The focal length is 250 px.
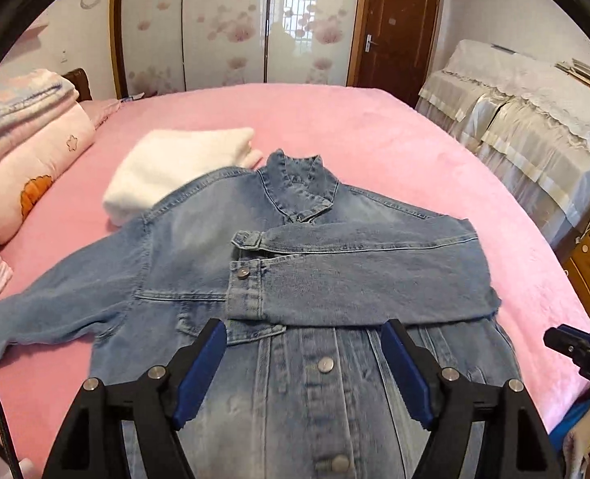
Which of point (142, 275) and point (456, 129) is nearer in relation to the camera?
point (142, 275)

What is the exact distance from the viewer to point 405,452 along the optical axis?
6.23 inches

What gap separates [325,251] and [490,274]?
293mm

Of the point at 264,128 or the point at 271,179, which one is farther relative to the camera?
the point at 264,128

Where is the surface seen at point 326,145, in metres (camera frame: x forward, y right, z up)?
(0.613, 0.079, 0.244)

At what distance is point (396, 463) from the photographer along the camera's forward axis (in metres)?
0.151

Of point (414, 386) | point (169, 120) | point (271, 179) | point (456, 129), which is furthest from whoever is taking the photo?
point (456, 129)

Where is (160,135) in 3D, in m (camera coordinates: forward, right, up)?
(0.496, -0.317, 0.250)

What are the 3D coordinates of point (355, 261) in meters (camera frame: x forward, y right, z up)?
(0.331, 0.082, -0.030)

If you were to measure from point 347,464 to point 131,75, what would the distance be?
266.9 cm

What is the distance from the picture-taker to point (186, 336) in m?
0.245

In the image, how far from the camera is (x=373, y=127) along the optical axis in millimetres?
753

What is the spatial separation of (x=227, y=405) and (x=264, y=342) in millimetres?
80

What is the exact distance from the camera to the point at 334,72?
5.813 feet

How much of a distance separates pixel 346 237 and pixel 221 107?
85.5 centimetres

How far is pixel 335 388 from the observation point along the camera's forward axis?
214 mm

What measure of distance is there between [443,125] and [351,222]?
1.564m

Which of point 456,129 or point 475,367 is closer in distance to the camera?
point 475,367

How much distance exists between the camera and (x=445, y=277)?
0.313 m

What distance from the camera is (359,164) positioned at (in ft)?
1.778

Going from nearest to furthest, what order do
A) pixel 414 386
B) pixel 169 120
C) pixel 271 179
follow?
pixel 414 386 < pixel 271 179 < pixel 169 120

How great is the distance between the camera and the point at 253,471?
0.150 metres

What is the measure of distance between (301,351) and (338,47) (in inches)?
87.19
